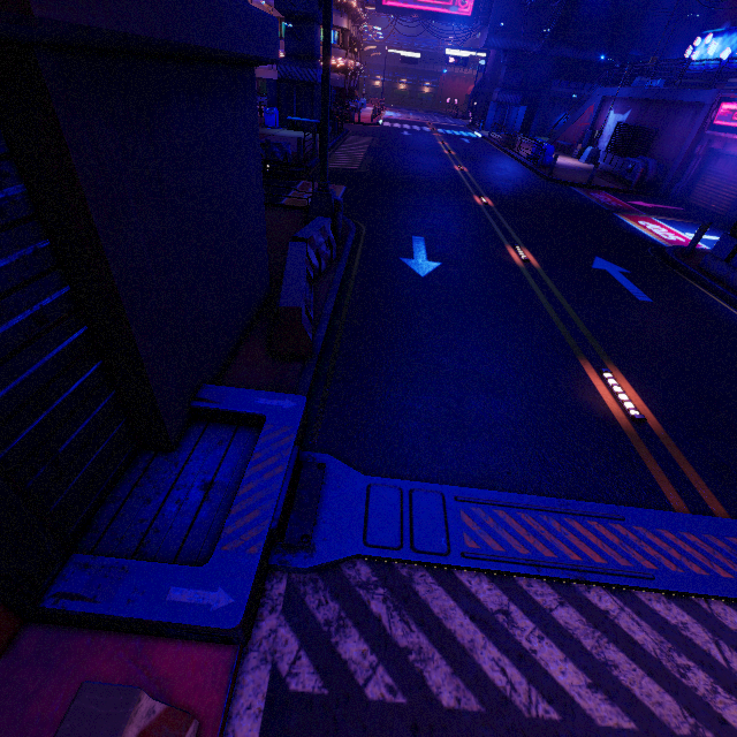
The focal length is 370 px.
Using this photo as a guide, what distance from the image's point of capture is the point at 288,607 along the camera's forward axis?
318 centimetres

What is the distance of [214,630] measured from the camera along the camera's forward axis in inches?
104

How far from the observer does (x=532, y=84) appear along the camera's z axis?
41.2 metres

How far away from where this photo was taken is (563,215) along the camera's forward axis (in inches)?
594

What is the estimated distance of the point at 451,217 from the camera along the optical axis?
1329cm

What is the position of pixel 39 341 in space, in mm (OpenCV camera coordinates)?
(-2358, -194, 2643)

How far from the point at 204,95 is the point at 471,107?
233 ft

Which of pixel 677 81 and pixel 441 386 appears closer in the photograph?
pixel 441 386

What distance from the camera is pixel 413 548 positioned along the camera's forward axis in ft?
11.8

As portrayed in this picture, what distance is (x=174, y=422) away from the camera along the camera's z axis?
13.1 ft

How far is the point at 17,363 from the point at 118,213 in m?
1.26

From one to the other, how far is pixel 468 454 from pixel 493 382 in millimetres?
1662

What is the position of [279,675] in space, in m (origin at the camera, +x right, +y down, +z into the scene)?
(-0.68, 2.34, 2.81)

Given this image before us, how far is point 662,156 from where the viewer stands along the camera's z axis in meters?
21.3

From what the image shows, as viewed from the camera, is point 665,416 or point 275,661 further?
point 665,416

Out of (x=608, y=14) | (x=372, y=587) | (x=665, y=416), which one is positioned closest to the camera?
(x=372, y=587)

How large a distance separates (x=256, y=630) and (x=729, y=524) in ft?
16.9

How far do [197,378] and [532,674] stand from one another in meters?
4.37

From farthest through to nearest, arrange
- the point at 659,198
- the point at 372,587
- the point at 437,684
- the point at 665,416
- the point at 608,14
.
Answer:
the point at 608,14 → the point at 659,198 → the point at 665,416 → the point at 372,587 → the point at 437,684

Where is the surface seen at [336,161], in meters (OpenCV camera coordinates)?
(-1.67, -10.88, 19.39)

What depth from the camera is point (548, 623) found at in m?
3.28

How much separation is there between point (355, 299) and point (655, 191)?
2293cm

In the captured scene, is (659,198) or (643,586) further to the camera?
(659,198)
